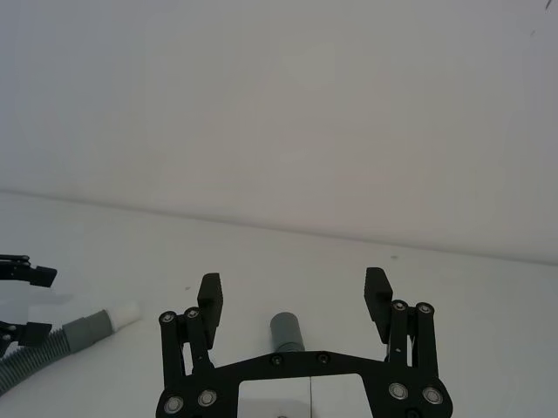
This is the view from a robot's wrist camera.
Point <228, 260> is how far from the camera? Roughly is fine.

Approx. 44 cm

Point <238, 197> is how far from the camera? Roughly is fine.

Approx. 53 cm

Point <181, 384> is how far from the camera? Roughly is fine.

Approx. 11 cm

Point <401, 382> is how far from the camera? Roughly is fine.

Approx. 11 cm

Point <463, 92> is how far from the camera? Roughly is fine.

Approx. 40 cm

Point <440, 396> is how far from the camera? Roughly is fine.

Approx. 10 cm

